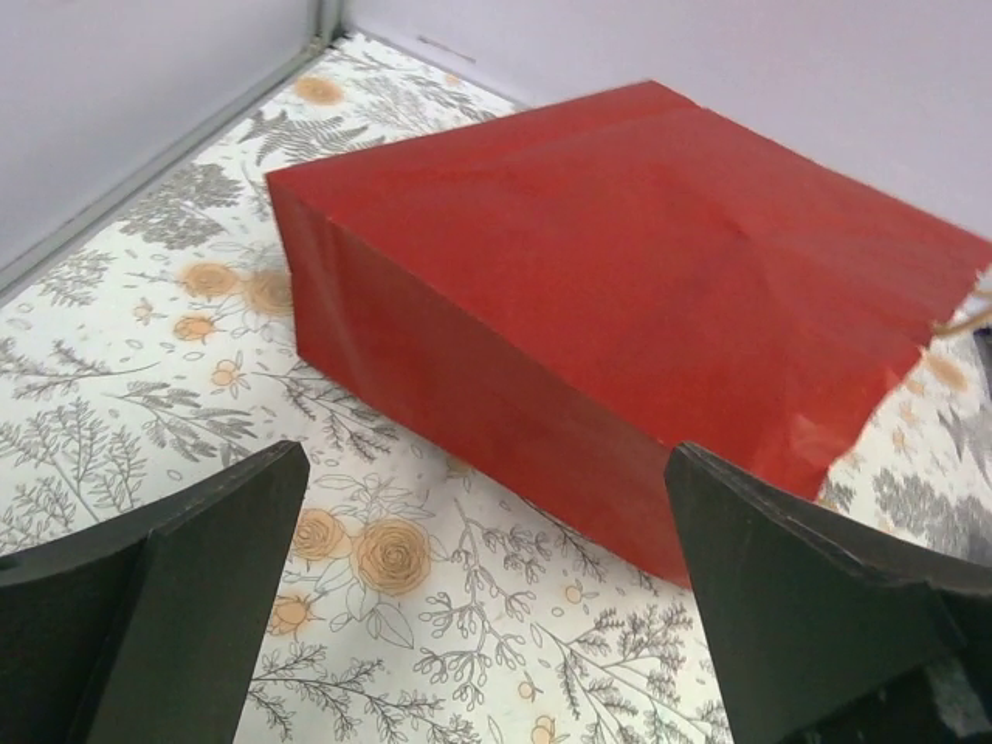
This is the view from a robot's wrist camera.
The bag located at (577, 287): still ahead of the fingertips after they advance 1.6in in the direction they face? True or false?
True.
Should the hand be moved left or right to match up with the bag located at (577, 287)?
Right.
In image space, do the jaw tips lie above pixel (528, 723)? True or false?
True.
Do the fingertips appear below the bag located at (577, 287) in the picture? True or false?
True.
